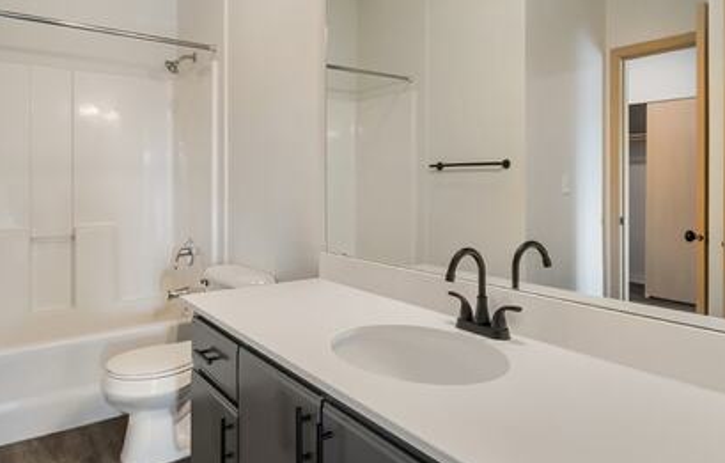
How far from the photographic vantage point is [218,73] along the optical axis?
2.71m

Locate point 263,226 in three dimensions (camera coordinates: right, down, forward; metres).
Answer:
(-0.50, -0.03, 2.41)

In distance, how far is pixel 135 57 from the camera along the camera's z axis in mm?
3167

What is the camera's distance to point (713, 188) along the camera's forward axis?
0.99 metres

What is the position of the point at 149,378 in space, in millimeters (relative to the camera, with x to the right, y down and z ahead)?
(-895, 607, 2054)

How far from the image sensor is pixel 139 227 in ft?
10.8

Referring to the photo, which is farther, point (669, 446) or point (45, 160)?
point (45, 160)

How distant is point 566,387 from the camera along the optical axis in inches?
38.3

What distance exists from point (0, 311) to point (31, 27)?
1.73 meters

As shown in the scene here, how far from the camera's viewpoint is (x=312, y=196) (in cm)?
205

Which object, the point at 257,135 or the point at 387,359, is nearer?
the point at 387,359

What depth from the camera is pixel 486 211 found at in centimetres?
145

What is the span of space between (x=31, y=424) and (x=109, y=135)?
68.8 inches

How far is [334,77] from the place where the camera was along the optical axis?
1.90 meters

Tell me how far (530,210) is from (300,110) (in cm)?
115

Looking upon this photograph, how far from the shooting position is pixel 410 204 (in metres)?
1.70

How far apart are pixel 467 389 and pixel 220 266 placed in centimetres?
192

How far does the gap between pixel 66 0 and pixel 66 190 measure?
3.99 ft

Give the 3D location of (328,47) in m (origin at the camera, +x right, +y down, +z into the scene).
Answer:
(-0.14, -0.76, 1.90)

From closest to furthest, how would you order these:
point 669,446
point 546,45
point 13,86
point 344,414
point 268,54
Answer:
point 669,446 → point 344,414 → point 546,45 → point 268,54 → point 13,86

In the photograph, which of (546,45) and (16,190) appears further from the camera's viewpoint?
(16,190)

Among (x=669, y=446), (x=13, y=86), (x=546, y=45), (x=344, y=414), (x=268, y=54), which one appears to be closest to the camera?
(x=669, y=446)

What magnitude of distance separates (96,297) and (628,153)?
3.11m
